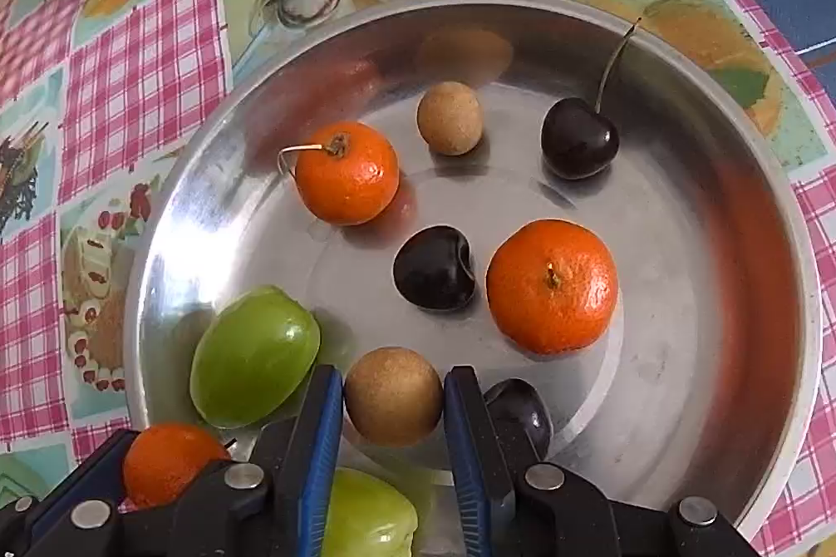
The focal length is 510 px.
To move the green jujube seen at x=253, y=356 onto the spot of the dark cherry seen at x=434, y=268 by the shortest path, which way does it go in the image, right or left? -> right
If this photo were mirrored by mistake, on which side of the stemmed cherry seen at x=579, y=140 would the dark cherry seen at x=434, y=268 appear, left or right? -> right
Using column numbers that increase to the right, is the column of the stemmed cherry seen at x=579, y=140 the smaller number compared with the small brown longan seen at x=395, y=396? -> no
